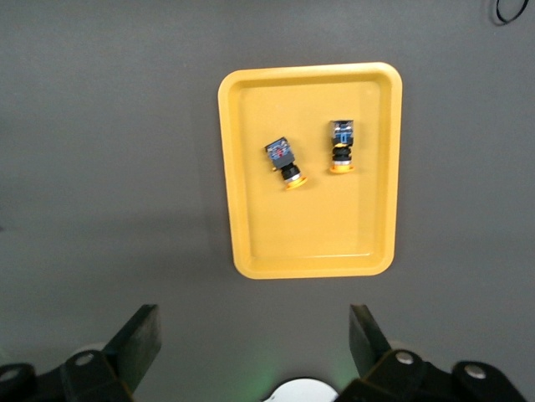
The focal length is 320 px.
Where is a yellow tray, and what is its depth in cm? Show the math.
Location: (329, 226)
Opposite edges: (309, 66), (317, 276)
Apparent span = sqrt((317 - 309)^2 + (276 - 66)^2) = 210 px
Real span ≈ 33.2 cm
Distance from the camera = focal length * real span / apparent span = 320 * 33.2 / 210 = 50.6 cm
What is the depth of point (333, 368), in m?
0.630
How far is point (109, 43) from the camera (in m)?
0.483
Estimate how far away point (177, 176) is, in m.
0.536
